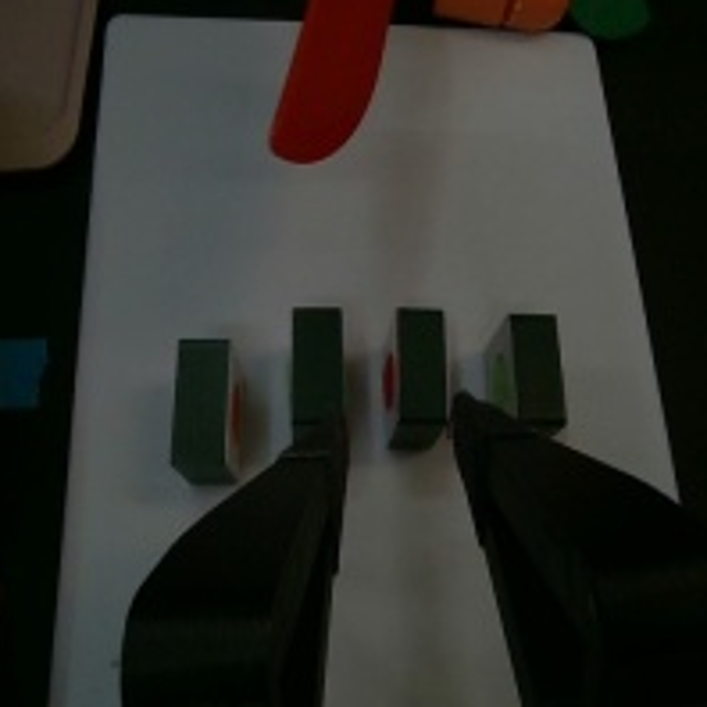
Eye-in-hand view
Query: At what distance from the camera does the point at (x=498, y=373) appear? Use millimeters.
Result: Around 233 millimeters.
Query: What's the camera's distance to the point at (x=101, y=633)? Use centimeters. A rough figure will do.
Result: Around 22 centimeters.
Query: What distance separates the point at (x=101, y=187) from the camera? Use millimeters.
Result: Around 262 millimeters.
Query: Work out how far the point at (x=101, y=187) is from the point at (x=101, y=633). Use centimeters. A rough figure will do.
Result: Around 15 centimeters.
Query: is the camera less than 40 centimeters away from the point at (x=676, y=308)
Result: Yes.
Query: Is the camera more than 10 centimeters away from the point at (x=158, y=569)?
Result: No.
